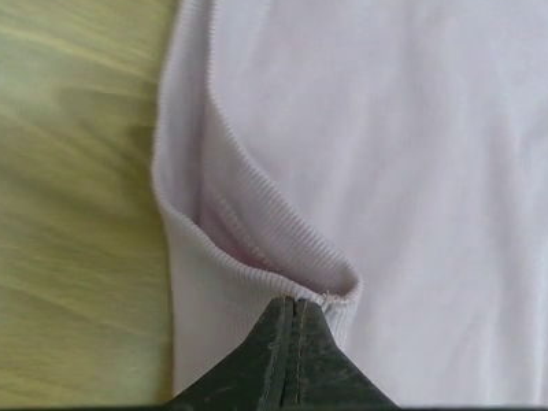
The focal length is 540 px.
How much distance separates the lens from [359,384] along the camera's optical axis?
8.4 cm

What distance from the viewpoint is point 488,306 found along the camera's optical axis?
0.249 meters

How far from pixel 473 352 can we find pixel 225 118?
0.542 feet

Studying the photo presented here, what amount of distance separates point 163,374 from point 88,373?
2.7 centimetres

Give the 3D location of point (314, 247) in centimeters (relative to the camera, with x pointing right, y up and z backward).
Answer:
(1.4, -1.4, -17.7)

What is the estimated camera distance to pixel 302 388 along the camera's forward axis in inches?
3.23

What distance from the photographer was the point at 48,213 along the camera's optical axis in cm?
18.3

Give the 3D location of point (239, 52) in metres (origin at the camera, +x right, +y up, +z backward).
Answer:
(-0.012, 0.053, -0.195)

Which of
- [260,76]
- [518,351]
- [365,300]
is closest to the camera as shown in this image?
[260,76]

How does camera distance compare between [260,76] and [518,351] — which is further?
[518,351]

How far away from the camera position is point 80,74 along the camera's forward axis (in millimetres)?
182

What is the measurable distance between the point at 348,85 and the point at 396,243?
6.9cm

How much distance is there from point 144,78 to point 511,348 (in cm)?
21.0

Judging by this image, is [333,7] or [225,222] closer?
[225,222]

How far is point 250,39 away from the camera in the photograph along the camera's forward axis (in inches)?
7.74

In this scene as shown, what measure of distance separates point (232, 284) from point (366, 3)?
11.9 centimetres

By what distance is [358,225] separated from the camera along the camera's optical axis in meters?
0.220

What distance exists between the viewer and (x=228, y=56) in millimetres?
193

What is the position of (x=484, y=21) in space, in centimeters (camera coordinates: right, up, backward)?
(9.0, 7.8, -22.8)

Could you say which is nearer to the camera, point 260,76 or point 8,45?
point 8,45

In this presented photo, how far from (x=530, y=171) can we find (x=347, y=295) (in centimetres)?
12.8

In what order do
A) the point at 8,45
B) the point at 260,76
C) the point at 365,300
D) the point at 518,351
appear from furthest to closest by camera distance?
the point at 518,351, the point at 365,300, the point at 260,76, the point at 8,45

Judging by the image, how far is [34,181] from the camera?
181mm
